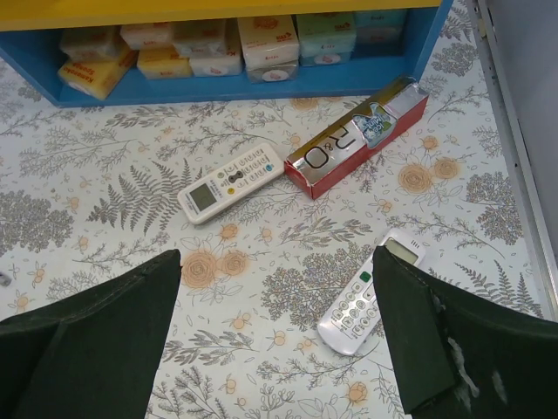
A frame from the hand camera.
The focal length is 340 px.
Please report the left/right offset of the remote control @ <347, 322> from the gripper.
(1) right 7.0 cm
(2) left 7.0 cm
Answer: 1
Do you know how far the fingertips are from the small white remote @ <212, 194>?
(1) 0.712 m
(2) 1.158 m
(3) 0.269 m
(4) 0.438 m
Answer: 3
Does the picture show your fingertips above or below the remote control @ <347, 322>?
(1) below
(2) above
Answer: 2
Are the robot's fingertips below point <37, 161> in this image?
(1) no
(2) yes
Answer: 2
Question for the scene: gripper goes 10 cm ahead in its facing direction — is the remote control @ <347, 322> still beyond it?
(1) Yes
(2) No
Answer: 2
